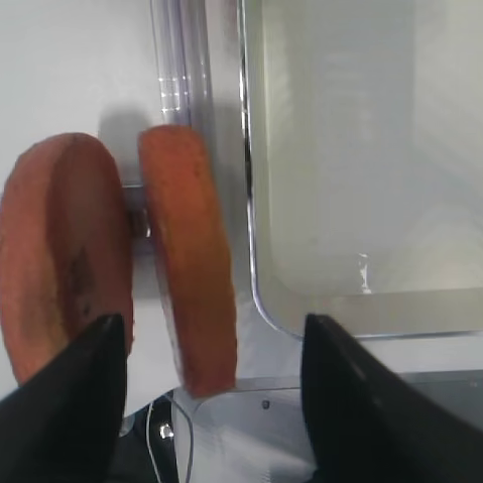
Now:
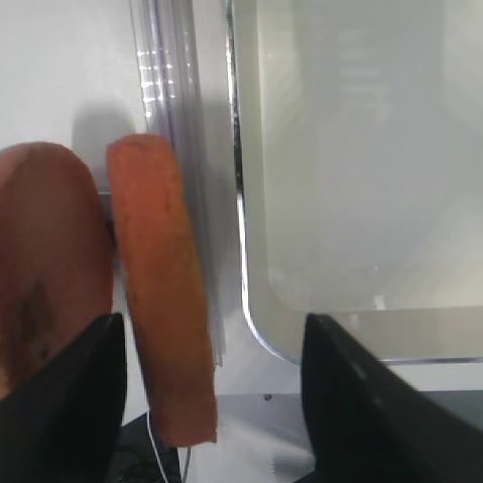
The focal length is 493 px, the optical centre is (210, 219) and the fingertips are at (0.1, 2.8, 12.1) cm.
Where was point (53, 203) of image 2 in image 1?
[91, 184]
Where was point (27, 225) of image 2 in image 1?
[74, 198]
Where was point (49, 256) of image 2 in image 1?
[89, 229]
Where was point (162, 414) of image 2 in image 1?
[189, 368]
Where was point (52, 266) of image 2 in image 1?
[91, 239]
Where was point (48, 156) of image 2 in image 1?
[87, 144]
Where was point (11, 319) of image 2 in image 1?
[65, 272]
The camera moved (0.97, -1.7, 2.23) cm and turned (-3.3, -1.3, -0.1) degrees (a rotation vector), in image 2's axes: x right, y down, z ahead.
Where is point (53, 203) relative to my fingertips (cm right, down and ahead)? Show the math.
Match in image 1: (91, 184)
Lens distortion: small
Without the rotation = (91, 184) rotated by (3.3, 1.3, 0.1) degrees = (102, 155)
Parallax in x = 102 - 53 = 49 px
Pixels from centre = 102 - 210 = -108 px
Depth = (focal length * move right - pixels from centre * move ahead) / parallax = (493 * 0.97 - (-108) * 2.23) / 49 = (478.21 - (-240.84)) / 49 = 719.05 / 49 = 14.7 cm
Right of the camera = (x - centre x) * depth / focal length = (53 - 210) * 14.7 / 493 = -4.7 cm
Down from the camera = (y - centre y) * depth / focal length = (203 - 219) * 14.7 / 493 = -0.5 cm
From the fingertips = (right, down, depth) - fingertips = (-4.7, -0.5, 14.7) - (0.1, 2.8, 12.1) = (-4.8, -3.3, 2.6) cm
Would closing now pinch that exact spot? no
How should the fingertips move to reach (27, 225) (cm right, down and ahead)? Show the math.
Match in image 1: (74, 198)
Lens distortion: small
Without the rotation = (74, 198) rotated by (3.3, 1.3, 0.1) degrees = (85, 169)
Parallax in x = 85 - 27 = 58 px
Pixels from centre = 85 - 210 = -125 px
Depth = (focal length * move right - pixels from centre * move ahead) / parallax = (493 * 0.97 - (-125) * 2.23) / 58 = (478.21 - (-278.75)) / 58 = 756.96 / 58 = 13.1 cm
Right of the camera = (x - centre x) * depth / focal length = (27 - 210) * 13.1 / 493 = -4.9 cm
Down from the camera = (y - centre y) * depth / focal length = (225 - 219) * 13.1 / 493 = 0.2 cm
From the fingertips = (right, down, depth) - fingertips = (-4.9, 0.2, 13.1) - (0.1, 2.8, 12.1) = (-5.0, -2.6, 1.0) cm
Would closing now pinch that exact spot? no
